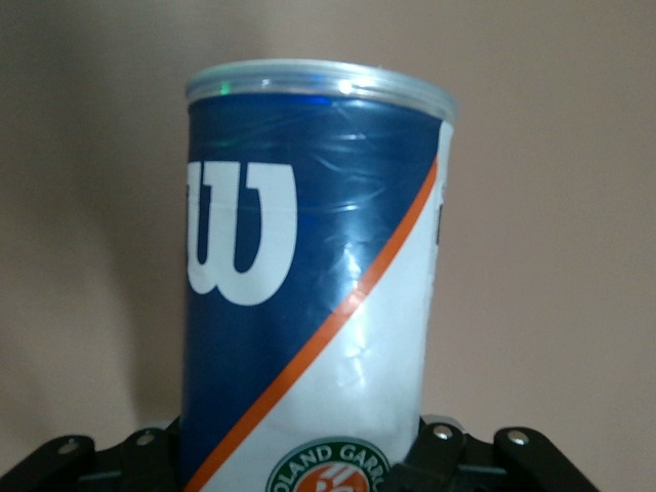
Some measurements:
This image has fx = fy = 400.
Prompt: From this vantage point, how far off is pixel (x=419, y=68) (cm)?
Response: 26 centimetres.

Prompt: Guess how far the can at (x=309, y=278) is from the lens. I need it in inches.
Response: 4 inches.

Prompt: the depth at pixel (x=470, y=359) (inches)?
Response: 11 inches.

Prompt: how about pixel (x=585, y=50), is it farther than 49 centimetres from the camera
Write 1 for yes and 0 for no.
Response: 0

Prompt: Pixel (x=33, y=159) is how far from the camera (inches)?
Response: 8 inches.

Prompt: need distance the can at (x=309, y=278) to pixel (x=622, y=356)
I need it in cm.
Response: 36 centimetres.

